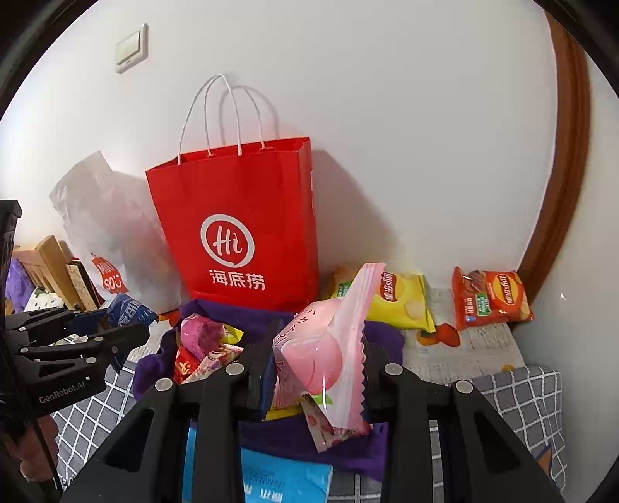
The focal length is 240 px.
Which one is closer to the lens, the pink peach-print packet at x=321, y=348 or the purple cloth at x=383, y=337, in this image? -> the pink peach-print packet
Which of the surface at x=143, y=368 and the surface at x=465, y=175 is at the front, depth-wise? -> the surface at x=143, y=368
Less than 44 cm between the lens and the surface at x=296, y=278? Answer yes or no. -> yes
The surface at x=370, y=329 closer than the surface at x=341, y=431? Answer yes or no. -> no
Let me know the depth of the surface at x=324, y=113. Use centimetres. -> around 28.7 cm
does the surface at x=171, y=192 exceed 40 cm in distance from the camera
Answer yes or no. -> no
